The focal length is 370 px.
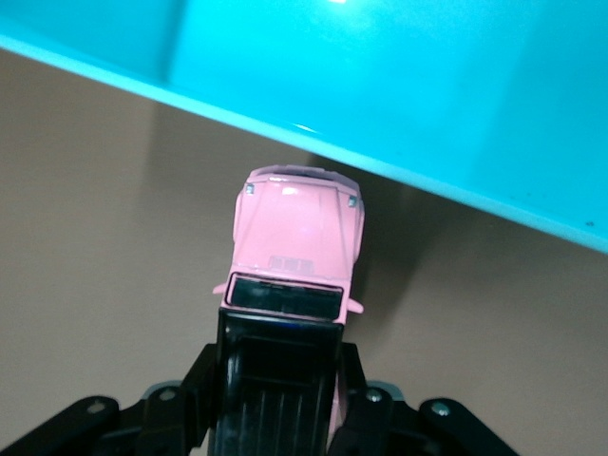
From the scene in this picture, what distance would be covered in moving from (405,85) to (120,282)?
24.3cm

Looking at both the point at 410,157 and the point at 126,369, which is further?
the point at 126,369

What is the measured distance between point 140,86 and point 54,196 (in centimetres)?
18.9

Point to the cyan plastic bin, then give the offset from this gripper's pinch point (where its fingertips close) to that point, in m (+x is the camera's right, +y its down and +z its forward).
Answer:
(399, 85), offset (0.067, -0.147, 0.058)

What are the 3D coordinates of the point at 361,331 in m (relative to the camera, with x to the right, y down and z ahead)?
(0.038, 0.070, 0.255)

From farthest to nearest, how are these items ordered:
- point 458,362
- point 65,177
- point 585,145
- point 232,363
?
point 65,177 > point 458,362 > point 585,145 > point 232,363

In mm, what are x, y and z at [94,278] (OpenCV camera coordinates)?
(-161, 38, 278)

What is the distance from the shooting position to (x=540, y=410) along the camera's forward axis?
246 millimetres

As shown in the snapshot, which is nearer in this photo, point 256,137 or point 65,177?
point 256,137

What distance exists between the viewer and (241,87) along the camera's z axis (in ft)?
0.73

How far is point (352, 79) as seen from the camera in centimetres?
22.2

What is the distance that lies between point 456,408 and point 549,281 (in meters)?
0.17

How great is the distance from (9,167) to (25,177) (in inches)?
0.55

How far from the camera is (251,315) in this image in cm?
13.3

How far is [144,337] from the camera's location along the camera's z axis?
0.917ft

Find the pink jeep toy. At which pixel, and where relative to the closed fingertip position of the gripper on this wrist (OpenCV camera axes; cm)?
(295, 237), offset (0.7, -5.6, -2.1)

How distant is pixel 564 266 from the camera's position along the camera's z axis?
22.9 cm

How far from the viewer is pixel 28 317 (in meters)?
0.29

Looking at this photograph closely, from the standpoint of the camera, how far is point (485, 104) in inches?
8.68
